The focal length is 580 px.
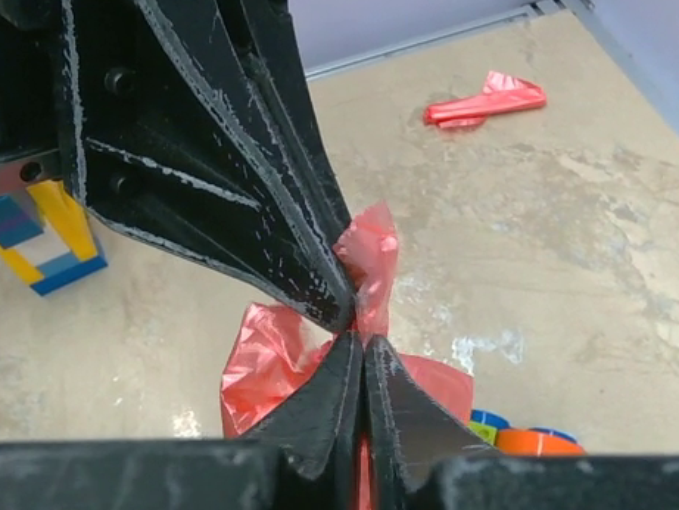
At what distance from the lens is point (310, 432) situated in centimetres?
8.4

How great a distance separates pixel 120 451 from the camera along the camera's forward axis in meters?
0.034

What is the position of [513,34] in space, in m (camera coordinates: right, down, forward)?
(0.196, -0.248, 0.650)

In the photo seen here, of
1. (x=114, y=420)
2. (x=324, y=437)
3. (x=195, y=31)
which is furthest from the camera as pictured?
(x=114, y=420)

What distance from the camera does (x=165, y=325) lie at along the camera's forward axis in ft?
1.647

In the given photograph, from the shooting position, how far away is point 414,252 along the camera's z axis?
51.2 cm

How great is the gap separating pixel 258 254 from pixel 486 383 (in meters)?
0.336

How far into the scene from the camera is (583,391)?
1.411 ft

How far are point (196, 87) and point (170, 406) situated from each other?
385 mm

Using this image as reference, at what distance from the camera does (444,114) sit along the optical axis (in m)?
0.580

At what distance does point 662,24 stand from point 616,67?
0.188 feet

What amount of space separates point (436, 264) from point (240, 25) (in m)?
0.385

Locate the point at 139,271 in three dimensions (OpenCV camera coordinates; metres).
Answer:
(-0.181, 0.016, 0.535)

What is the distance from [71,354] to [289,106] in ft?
1.418

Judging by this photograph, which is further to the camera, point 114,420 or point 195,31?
point 114,420

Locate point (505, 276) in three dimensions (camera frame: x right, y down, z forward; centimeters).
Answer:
(14.2, 1.8, 48.9)

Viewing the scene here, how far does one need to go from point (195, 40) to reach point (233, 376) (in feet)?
0.273

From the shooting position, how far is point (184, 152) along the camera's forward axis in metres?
0.151

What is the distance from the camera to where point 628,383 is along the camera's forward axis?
0.429 m

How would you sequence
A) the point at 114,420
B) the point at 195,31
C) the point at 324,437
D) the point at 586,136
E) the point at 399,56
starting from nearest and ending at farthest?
the point at 324,437 → the point at 195,31 → the point at 114,420 → the point at 586,136 → the point at 399,56

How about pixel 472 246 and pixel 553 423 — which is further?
pixel 472 246

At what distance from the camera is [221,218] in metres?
0.154

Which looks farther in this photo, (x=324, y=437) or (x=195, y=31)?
(x=195, y=31)
